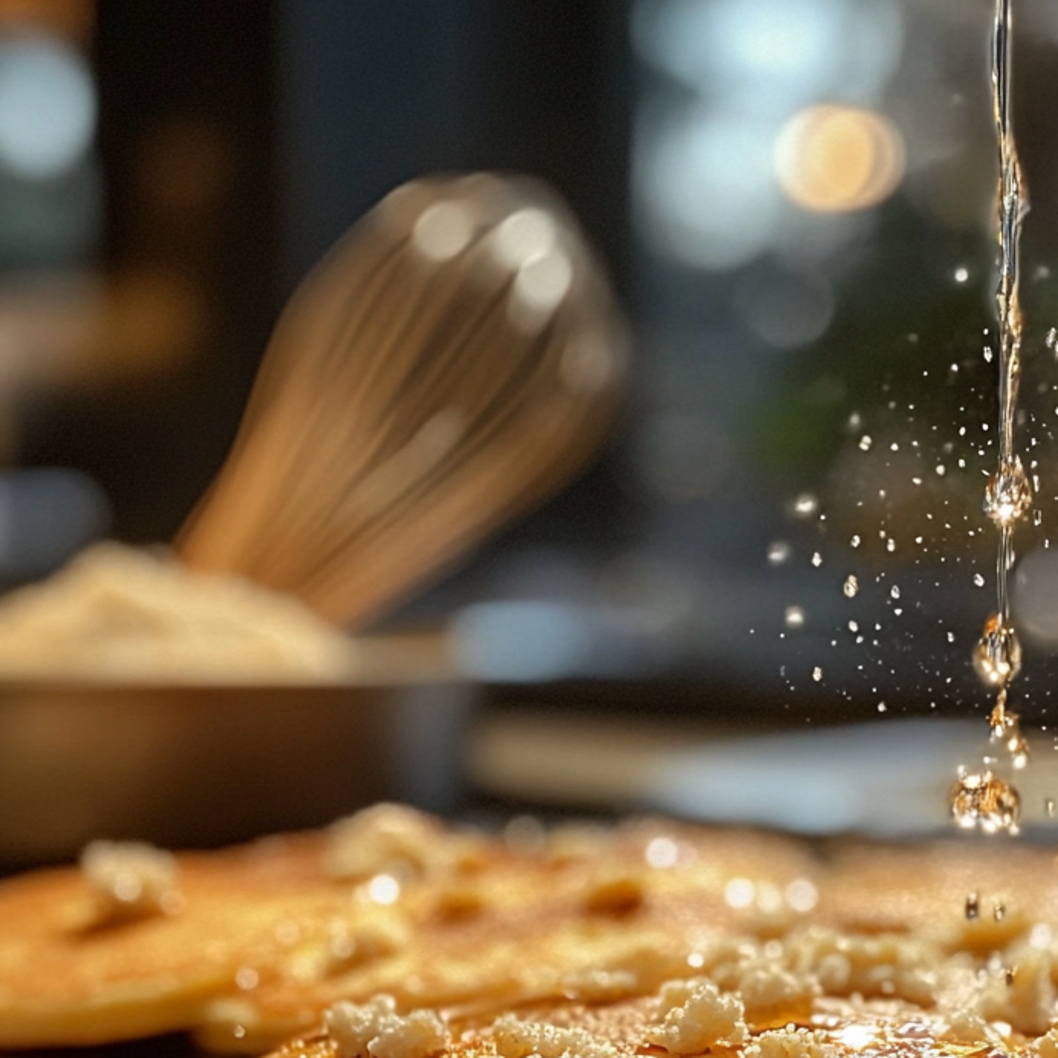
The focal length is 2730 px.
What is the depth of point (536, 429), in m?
0.652
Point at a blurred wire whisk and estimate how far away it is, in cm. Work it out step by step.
Position in the image: (416, 396)
Edges: (257, 580), (573, 219)
Size in the image = sqrt((573 - 257)^2 + (580 - 219)^2) = 480 px
Physical size ≈ 11.3 cm
Distance = focal length * physical size / size in the image = 2730 * 11.3 / 480 = 64.3 cm
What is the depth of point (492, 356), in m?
0.655
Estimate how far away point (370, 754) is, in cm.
54.1
